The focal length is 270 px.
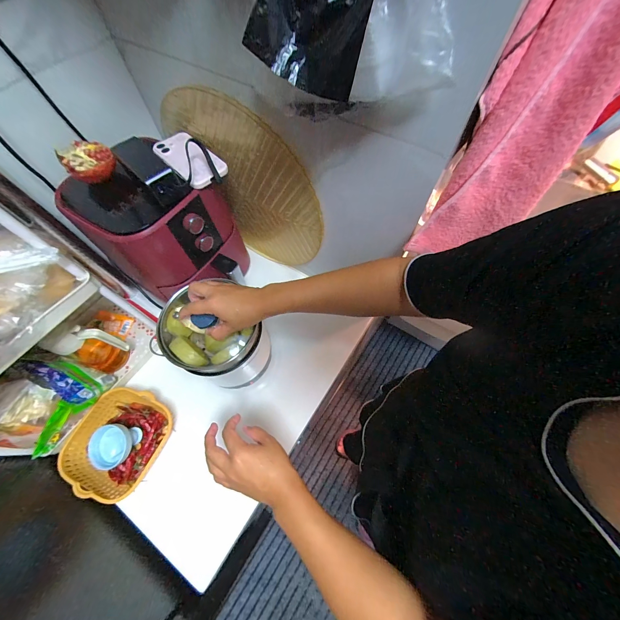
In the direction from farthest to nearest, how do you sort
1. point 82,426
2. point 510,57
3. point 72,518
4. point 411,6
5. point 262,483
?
1. point 82,426
2. point 72,518
3. point 262,483
4. point 510,57
5. point 411,6

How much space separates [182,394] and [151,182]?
0.443 metres

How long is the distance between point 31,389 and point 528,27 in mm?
899

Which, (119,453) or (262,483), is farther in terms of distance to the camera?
(119,453)

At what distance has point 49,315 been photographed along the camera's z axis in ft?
1.364

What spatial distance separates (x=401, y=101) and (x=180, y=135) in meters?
0.456

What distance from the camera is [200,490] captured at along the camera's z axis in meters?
0.548

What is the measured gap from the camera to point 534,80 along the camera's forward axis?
245mm

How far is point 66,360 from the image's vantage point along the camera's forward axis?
0.556 metres

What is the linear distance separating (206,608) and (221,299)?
54.1 cm

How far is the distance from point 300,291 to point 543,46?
34.0cm

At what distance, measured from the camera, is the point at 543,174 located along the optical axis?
0.302 metres

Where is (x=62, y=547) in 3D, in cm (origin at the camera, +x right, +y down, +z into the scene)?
(-41.6, 39.8, 45.1)

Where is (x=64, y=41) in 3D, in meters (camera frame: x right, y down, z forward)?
(-0.402, -0.440, 0.440)

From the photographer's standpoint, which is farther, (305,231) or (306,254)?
(306,254)

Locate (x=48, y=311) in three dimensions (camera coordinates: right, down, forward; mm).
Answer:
(-402, 2, 413)

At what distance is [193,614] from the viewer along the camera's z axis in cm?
44.8

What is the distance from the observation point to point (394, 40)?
23.2cm

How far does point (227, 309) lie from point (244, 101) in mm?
329

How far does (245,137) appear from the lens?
51.3cm

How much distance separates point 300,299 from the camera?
0.402m

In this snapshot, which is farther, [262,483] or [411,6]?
[262,483]

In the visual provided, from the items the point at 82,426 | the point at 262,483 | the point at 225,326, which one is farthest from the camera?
the point at 82,426
